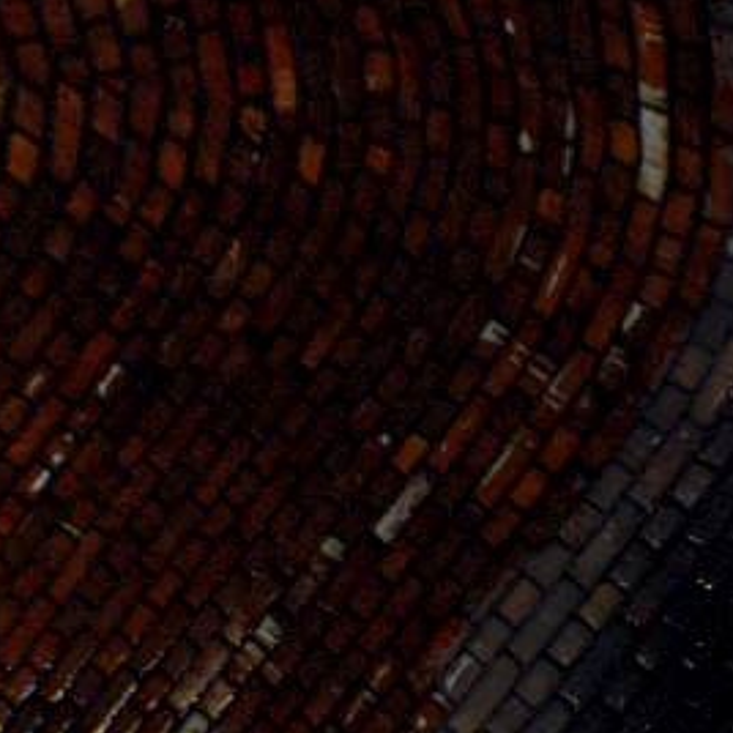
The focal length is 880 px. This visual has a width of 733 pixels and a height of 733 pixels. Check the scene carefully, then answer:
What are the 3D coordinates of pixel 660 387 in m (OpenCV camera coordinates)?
(0.82, 0.07, 2.38)

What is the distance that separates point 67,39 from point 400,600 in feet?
6.12

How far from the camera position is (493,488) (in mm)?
2528

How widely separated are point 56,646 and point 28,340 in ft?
3.25

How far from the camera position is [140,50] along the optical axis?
9.14 feet

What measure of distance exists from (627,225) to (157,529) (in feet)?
5.60

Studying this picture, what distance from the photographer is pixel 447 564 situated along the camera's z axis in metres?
2.50

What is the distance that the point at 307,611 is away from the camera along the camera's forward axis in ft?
8.57

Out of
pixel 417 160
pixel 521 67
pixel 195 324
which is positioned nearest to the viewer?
pixel 521 67

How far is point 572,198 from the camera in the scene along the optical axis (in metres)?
2.45

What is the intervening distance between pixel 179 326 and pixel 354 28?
3.44ft

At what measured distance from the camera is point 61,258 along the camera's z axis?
9.79 feet

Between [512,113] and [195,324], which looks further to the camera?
[195,324]

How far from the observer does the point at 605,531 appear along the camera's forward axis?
2.35 meters

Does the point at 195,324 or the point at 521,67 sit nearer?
the point at 521,67

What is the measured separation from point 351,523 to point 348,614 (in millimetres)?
277

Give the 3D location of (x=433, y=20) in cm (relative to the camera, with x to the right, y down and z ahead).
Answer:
(18, -84, 237)

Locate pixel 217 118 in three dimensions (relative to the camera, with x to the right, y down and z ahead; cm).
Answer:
(-43, -71, 287)

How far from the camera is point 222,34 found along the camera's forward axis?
271cm

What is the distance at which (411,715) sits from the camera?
2371 millimetres

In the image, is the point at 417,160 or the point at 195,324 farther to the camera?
the point at 195,324

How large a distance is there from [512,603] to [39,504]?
1.58 meters

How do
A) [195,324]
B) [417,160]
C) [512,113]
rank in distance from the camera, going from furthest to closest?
[195,324] > [417,160] > [512,113]
